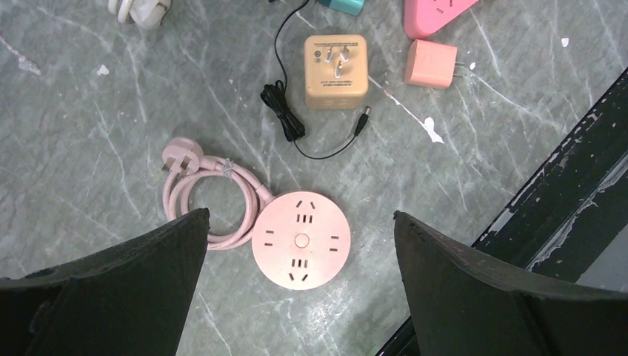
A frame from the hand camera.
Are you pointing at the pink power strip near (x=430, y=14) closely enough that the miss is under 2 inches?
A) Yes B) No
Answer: B)
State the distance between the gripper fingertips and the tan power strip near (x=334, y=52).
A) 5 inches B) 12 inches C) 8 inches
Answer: C)
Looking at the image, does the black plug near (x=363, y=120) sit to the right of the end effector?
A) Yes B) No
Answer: A)
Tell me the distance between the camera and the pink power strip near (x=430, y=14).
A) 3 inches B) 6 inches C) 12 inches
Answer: C)
